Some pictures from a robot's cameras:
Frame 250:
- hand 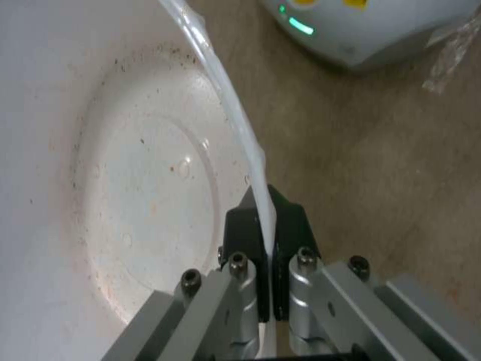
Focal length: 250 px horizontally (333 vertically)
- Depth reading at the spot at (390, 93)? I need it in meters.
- 0.630m.
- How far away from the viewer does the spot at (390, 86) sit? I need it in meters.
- 0.628m.
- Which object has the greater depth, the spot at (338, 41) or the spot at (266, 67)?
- The spot at (266, 67).
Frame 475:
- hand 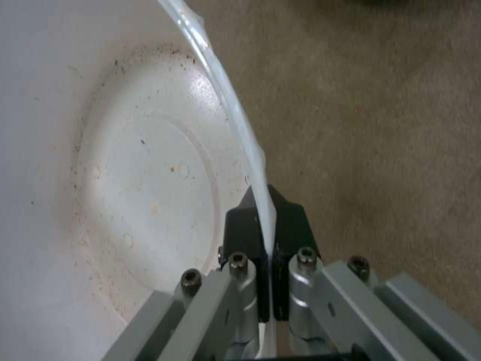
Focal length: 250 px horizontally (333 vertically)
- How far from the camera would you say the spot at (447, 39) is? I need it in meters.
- 0.530m.
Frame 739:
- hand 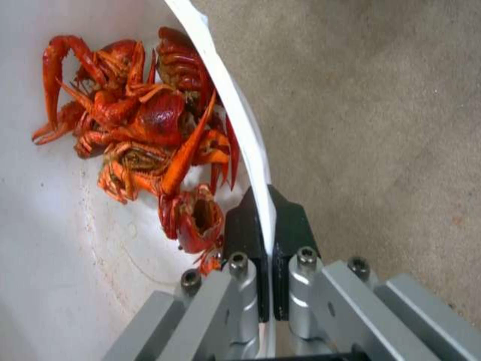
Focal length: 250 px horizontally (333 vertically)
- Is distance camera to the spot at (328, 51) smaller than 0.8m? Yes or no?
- Yes.
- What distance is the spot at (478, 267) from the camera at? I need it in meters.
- 0.578m.
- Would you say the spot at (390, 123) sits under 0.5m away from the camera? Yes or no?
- No.
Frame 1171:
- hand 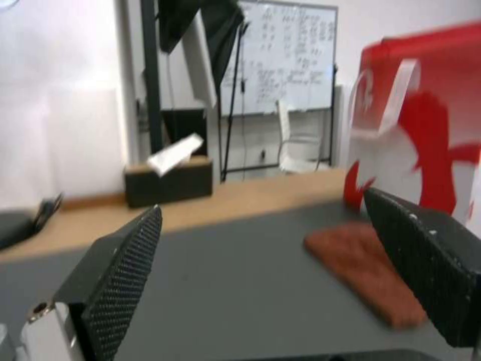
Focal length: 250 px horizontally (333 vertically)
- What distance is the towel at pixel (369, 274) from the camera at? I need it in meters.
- 0.373m.
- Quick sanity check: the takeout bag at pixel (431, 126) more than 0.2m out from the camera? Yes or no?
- Yes.
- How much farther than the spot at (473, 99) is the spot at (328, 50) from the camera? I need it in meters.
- 2.456m.
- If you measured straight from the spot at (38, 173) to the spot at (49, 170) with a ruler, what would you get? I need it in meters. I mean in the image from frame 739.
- 0.007m.
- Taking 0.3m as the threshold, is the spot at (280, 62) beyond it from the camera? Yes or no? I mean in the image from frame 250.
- Yes.
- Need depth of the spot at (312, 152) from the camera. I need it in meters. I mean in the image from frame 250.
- 0.712m.
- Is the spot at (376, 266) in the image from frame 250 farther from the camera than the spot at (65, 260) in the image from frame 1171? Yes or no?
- Yes.
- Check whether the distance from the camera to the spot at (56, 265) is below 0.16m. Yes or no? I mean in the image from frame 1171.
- No.
